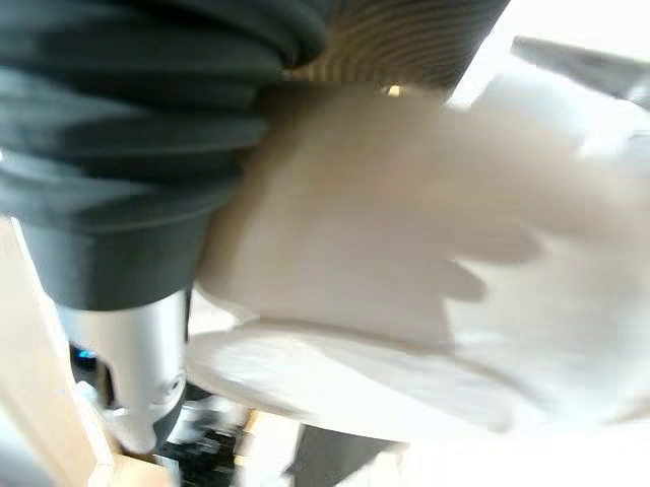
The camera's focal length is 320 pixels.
From where this photo was taken, how far away is pixel (582, 175)? Round it.
The depth is 6 cm.
How much distance separates the camera from pixel (522, 319)? Round it.
The camera is 7 cm from pixel (522, 319).
Compute the depth of pixel (543, 373) in camera coordinates. Round it.
About 8 cm from the camera.
Estimate depth: pixel (642, 227). Round it.
About 6 cm from the camera.
Could you work out the distance between pixel (151, 443) and pixel (642, 227)? Round it.
14 cm
how far away is pixel (632, 294) from the camera in this shot
Round it.
Roughly 7 cm.
Depth reading at pixel (456, 333)? Round it.
Its depth is about 8 cm.
depth of pixel (151, 443)
Round it.
Close to 10 cm.
